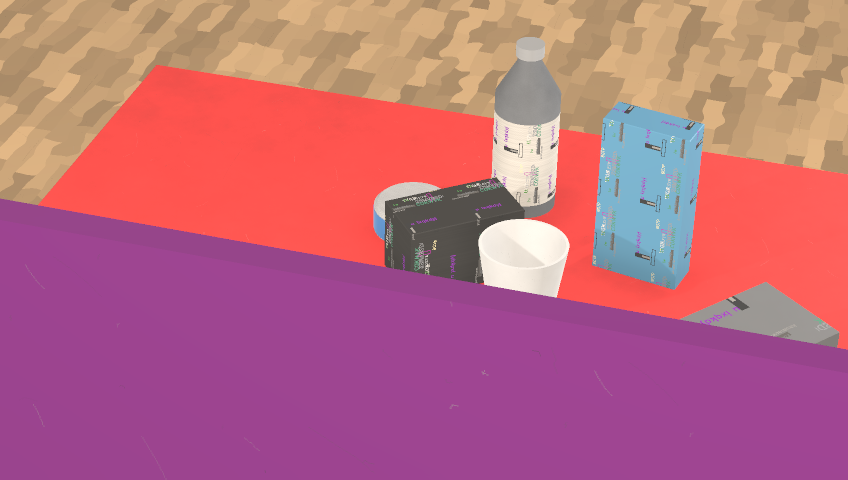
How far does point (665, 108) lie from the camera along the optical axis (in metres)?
4.075

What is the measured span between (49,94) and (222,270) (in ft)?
10.169

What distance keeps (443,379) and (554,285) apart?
0.876 m

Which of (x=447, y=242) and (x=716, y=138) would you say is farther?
(x=716, y=138)

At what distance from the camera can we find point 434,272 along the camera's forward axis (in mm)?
1999

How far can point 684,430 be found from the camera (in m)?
1.040

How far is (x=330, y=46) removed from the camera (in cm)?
427.5

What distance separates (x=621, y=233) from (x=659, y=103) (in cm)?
210.5

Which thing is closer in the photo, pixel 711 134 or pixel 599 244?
pixel 599 244

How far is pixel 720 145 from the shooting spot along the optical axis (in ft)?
12.976

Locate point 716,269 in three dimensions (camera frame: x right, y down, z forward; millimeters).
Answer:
(303, 31, 2061)

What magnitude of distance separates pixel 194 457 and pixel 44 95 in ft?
9.933

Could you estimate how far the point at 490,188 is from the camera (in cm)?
203.6

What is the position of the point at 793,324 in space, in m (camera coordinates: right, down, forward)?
(0.349, 0.080, 1.880)

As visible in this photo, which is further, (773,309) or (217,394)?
(773,309)

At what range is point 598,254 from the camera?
2051 mm

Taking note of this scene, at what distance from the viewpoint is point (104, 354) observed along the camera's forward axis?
1128 millimetres
